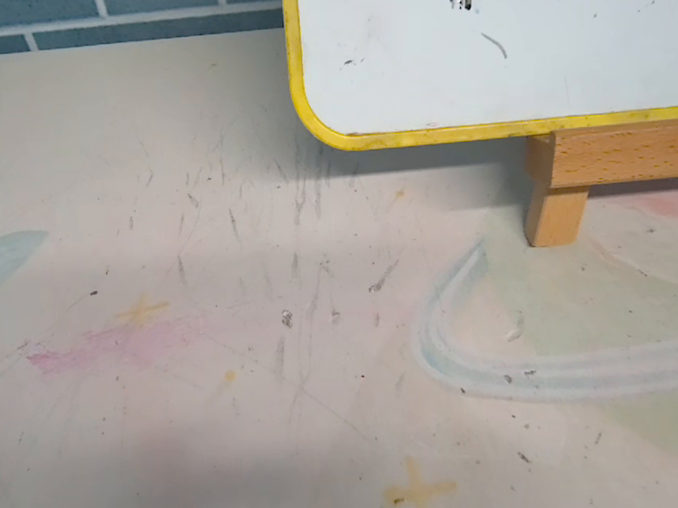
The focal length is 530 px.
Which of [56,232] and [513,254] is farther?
[56,232]

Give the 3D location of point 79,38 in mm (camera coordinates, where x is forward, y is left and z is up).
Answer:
(409, 205, 158)

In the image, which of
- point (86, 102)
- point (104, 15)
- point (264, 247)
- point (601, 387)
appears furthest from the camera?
point (104, 15)

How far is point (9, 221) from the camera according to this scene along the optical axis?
0.269 meters

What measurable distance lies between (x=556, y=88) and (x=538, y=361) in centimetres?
9.8

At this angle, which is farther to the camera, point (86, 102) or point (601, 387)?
point (86, 102)

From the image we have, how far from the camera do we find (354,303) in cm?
22.6

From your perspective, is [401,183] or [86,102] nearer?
[401,183]

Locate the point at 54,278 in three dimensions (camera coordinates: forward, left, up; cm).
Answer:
(24.3, 13.4, -1.1)

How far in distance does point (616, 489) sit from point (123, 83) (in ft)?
1.124

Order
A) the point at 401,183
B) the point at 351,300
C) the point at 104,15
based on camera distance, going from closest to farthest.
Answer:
1. the point at 351,300
2. the point at 401,183
3. the point at 104,15

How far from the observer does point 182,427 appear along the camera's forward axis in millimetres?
193

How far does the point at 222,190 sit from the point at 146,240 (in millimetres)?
46

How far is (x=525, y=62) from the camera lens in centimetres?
20.5

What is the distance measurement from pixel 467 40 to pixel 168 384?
167 millimetres

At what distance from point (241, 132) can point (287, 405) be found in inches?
6.60

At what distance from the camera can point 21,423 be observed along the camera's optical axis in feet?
0.642

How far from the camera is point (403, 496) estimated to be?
17.6 centimetres

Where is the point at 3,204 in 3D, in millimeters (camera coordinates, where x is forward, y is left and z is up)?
(278, 181, 25)

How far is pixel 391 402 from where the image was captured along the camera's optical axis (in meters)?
0.197

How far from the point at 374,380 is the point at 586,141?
11.5cm

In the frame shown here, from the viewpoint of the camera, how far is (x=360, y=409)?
7.69 inches

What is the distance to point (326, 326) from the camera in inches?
8.64
